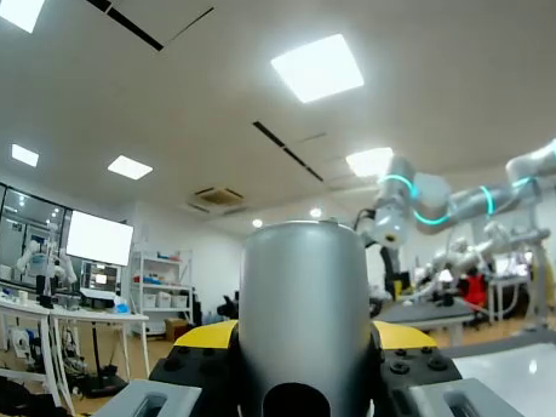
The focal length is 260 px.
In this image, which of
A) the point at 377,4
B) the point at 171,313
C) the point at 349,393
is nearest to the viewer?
the point at 349,393

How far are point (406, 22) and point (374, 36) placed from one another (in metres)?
0.279

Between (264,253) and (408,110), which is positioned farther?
(408,110)

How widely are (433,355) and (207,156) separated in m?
3.413

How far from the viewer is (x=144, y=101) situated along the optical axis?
2.168m

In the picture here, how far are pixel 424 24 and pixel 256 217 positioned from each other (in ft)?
15.252

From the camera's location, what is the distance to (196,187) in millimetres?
4116

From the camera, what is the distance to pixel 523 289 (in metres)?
2.611

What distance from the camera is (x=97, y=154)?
293.1cm

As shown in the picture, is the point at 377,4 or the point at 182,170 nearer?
the point at 377,4

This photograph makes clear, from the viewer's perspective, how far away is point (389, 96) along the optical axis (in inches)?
83.35

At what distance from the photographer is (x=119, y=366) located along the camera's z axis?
2.125 m

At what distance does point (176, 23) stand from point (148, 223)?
3968 mm

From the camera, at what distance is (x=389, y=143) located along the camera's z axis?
112.86 inches

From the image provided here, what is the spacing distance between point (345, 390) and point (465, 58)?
2.472 meters

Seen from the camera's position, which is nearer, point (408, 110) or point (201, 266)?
point (408, 110)

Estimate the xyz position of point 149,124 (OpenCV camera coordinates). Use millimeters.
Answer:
(-1463, -935, 2521)

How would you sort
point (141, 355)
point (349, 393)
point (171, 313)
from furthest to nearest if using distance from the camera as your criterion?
point (171, 313), point (141, 355), point (349, 393)

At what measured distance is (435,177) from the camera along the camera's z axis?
1.900 feet

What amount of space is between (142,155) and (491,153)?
4.908m

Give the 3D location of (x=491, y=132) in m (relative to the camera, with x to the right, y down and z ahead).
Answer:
(2.619, -0.988, 2.282)

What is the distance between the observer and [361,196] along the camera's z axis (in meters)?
4.474

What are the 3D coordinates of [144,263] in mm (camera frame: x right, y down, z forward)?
(-2560, 1015, 4343)
